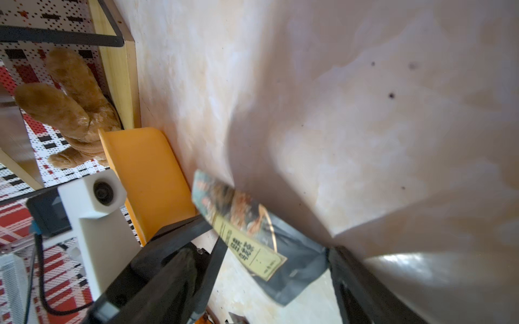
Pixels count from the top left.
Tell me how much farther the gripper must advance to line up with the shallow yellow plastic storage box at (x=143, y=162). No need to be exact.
About 13 centimeters along the axis.
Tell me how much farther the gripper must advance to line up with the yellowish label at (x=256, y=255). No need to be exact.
About 1 centimeter along the axis.
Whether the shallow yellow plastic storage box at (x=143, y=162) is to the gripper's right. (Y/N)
N
